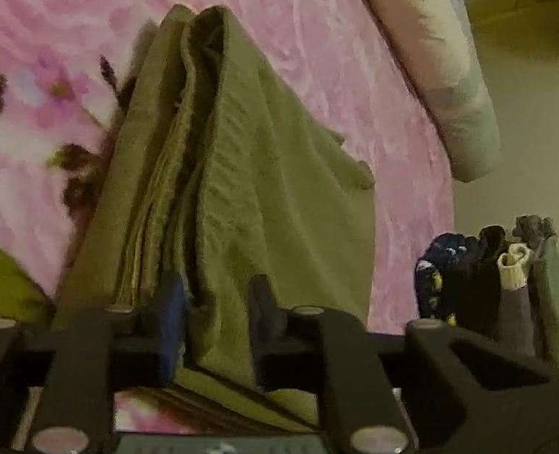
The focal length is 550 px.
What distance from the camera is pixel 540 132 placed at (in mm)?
1840

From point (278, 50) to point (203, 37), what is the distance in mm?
183

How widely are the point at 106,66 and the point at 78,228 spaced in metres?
0.074

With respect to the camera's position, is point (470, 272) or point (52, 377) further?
point (470, 272)

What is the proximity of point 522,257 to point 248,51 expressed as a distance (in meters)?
0.536

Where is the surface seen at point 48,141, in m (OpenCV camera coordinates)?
(-0.083, -0.030, 0.182)

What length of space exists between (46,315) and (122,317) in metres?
0.084

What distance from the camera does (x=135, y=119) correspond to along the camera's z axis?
0.206 m

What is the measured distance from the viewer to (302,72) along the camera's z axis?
17.23 inches

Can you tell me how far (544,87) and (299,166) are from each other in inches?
78.48

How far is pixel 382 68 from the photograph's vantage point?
0.751 metres

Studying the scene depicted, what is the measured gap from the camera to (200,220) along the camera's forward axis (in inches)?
7.45

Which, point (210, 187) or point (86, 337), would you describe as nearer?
point (86, 337)

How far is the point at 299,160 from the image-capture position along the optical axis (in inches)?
10.69

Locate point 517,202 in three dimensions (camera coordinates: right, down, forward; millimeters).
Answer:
(837, -63, 1783)

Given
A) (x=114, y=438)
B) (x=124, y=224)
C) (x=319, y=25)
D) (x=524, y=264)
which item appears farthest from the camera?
(x=524, y=264)

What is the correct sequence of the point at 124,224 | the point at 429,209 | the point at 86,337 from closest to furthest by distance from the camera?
1. the point at 86,337
2. the point at 124,224
3. the point at 429,209

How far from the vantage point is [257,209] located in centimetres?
22.2

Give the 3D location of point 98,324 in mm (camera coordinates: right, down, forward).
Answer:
(-32, 18, 94)

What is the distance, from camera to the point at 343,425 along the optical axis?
67 millimetres

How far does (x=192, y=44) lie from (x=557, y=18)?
85.95 inches

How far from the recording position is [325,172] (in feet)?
0.937
